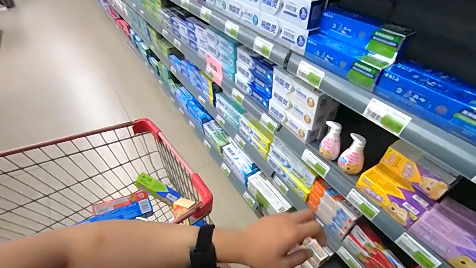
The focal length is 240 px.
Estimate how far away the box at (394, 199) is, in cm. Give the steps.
Edges: (364, 171), (420, 216)
True span ≈ 17.1 cm
Span in pixels = √((420 − 364)² + (216 − 171)²) = 72 px
Depth = focal length × true span ÷ span in pixels = 240 × 17.1 ÷ 72 = 57.0 cm
